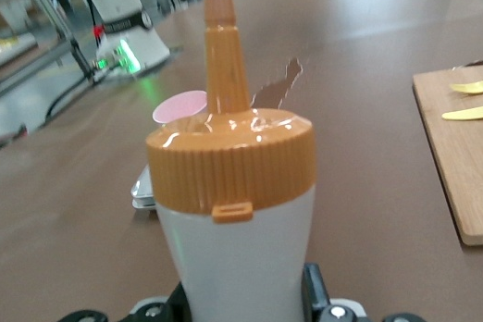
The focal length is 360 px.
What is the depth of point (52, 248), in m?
0.489
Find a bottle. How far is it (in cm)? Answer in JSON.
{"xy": [237, 234], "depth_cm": 9.2}
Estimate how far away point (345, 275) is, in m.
0.347
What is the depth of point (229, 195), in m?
0.088
